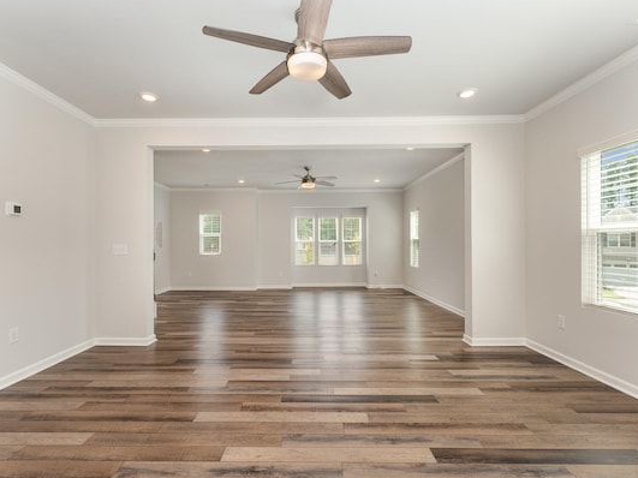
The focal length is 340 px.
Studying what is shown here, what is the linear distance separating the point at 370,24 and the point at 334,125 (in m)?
1.68

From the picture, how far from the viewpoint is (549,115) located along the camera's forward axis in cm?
365

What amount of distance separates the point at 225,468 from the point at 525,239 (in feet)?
12.6

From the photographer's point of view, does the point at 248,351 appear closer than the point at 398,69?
No

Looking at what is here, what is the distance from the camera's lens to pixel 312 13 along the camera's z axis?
1.69 m

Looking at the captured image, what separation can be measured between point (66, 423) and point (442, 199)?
6.12 metres

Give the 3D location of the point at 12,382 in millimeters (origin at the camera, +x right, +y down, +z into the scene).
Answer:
(-2629, 1230, 2786)

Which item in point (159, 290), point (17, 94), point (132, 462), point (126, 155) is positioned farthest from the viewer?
point (159, 290)

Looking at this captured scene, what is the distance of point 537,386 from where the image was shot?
290cm

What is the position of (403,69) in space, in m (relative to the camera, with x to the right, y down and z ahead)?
(0.70, -1.43, 2.92)

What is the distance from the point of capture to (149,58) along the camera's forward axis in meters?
2.67

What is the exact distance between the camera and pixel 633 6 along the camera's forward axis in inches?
87.6

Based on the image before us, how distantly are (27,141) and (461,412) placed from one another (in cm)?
429

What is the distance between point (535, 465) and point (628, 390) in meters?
1.54

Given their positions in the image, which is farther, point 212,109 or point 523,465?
point 212,109

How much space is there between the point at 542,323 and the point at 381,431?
263cm

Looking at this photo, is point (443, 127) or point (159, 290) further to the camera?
point (159, 290)

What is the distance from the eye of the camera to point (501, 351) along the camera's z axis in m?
3.83

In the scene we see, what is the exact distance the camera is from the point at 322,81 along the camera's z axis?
218 centimetres

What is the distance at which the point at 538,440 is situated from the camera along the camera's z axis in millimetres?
2103

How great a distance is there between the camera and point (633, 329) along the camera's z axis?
275 centimetres

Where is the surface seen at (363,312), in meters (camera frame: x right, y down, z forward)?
(0.75, 1.28, 5.88)

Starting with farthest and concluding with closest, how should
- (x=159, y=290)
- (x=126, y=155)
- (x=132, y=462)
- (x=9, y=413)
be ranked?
(x=159, y=290), (x=126, y=155), (x=9, y=413), (x=132, y=462)
